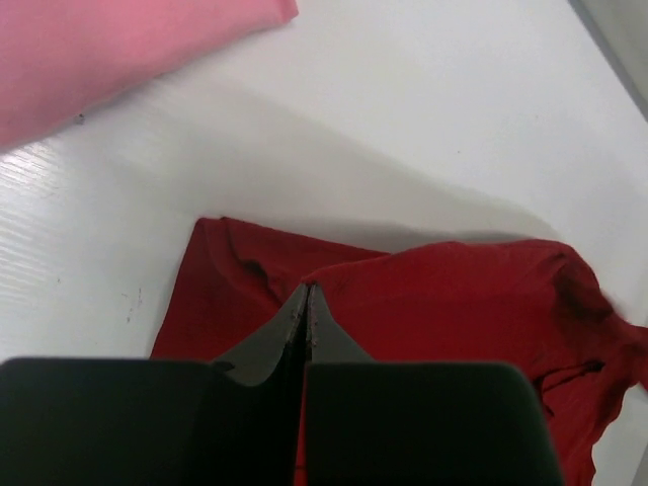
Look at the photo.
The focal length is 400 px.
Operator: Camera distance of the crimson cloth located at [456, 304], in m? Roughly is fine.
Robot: 0.32 m
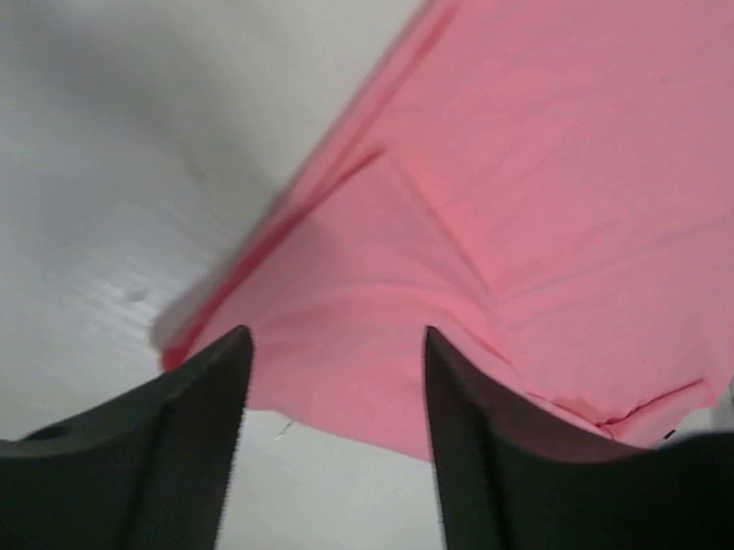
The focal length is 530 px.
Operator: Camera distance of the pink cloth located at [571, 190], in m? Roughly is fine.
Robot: 0.29 m
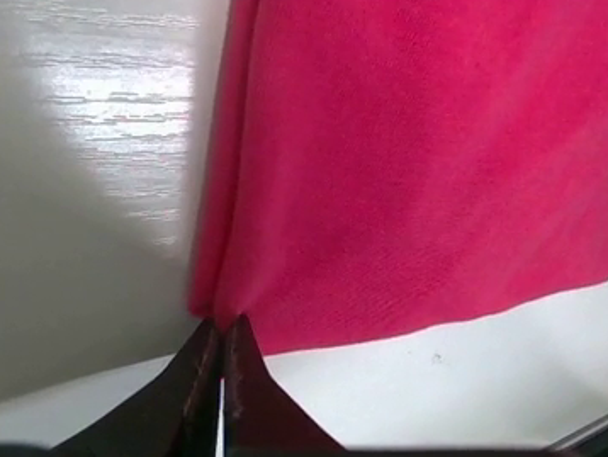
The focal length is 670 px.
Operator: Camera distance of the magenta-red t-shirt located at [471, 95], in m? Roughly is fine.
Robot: 0.14 m
